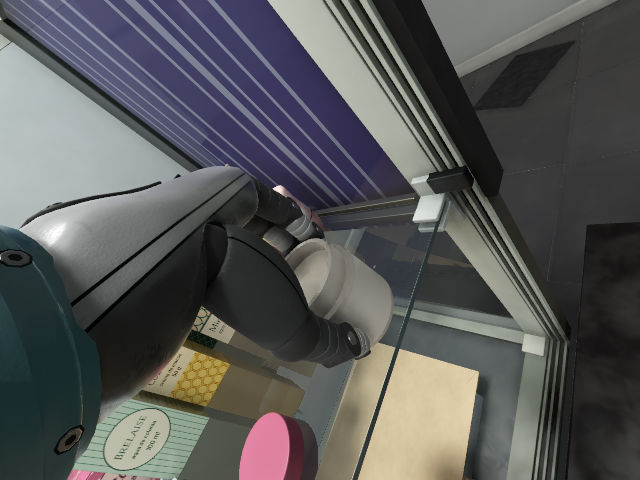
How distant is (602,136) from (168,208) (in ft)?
5.763

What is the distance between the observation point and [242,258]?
8.3 cm

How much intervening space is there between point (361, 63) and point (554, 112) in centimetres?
182.0

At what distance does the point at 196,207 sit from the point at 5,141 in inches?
19.12

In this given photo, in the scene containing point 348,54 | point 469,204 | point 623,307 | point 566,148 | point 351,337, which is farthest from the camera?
point 566,148

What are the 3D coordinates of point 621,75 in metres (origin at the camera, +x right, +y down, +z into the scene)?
(1.436, -0.784, 1.281)

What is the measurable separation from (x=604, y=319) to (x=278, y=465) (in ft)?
1.460

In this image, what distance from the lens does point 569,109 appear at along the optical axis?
1372 millimetres

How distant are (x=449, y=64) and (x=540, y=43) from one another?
2.440 meters

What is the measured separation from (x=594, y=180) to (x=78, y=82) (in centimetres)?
164.3

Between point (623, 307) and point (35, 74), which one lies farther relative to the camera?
point (35, 74)

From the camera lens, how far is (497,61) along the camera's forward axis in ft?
6.628

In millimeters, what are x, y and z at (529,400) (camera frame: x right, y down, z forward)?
(329, 252, 423)

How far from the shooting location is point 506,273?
13.25 inches

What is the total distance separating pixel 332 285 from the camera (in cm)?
14.1

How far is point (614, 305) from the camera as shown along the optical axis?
1.181 feet

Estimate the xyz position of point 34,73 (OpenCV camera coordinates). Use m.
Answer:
(-0.400, -0.233, 0.376)

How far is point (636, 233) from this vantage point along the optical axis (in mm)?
385

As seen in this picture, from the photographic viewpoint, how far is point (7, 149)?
1.179ft

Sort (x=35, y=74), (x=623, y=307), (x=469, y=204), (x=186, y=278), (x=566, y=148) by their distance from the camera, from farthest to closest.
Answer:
1. (x=566, y=148)
2. (x=35, y=74)
3. (x=623, y=307)
4. (x=469, y=204)
5. (x=186, y=278)

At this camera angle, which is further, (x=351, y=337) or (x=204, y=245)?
(x=351, y=337)

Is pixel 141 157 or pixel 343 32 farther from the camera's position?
pixel 141 157

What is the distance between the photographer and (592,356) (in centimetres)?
34.8
